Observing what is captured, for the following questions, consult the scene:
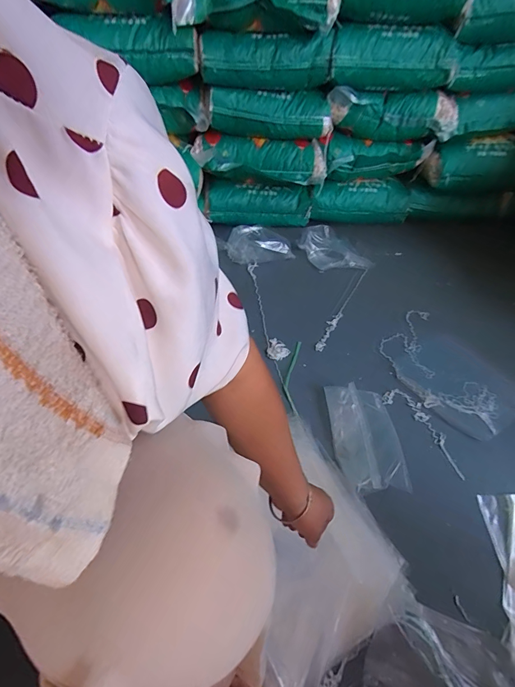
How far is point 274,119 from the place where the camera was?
1.116 meters

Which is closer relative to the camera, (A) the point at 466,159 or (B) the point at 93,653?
(B) the point at 93,653

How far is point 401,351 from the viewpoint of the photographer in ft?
2.973

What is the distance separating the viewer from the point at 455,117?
3.526 ft

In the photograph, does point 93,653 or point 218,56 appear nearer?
point 93,653

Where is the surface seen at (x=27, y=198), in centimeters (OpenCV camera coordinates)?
(-8.2, -5.2, 12.9)

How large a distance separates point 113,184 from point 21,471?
11.9 cm

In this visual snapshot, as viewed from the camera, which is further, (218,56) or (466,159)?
(466,159)

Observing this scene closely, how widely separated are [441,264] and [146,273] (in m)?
1.274

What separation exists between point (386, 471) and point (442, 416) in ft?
0.709

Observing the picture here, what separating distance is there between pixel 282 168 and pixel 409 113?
40.3cm

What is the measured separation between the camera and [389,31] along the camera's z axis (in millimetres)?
959

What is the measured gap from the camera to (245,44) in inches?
38.75

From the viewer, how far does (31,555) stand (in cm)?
14.3

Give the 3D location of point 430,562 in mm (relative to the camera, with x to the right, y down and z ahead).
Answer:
(275, 347, 575)

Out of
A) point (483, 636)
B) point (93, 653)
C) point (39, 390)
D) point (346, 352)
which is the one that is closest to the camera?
point (39, 390)

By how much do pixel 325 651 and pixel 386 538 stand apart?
0.184 meters

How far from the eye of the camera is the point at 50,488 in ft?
0.464

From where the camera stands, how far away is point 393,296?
45.06 inches

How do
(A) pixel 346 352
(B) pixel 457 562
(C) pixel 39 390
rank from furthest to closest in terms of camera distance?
(A) pixel 346 352, (B) pixel 457 562, (C) pixel 39 390

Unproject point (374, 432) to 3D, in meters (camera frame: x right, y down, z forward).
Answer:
(0.234, 0.178, 0.726)

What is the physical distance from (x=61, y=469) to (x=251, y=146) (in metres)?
1.270

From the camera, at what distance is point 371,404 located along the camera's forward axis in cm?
79.1
